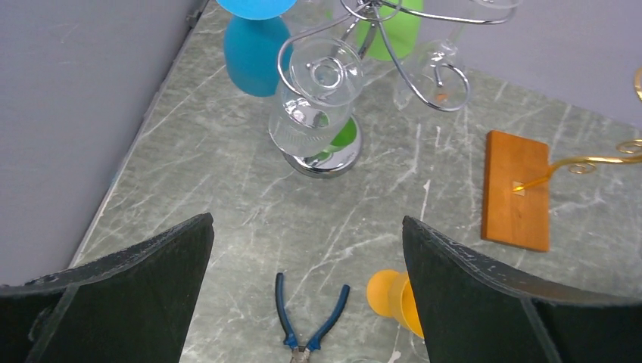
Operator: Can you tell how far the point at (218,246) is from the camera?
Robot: The point at (218,246) sits about 519mm away.
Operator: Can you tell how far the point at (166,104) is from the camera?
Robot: The point at (166,104) sits about 568mm away.
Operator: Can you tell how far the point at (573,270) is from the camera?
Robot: The point at (573,270) sits about 594mm away.
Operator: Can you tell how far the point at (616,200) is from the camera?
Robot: The point at (616,200) sits about 648mm away.
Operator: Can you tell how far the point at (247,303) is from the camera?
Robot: The point at (247,303) sits about 503mm away.
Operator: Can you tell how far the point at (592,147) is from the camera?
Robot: The point at (592,147) sits about 674mm away.
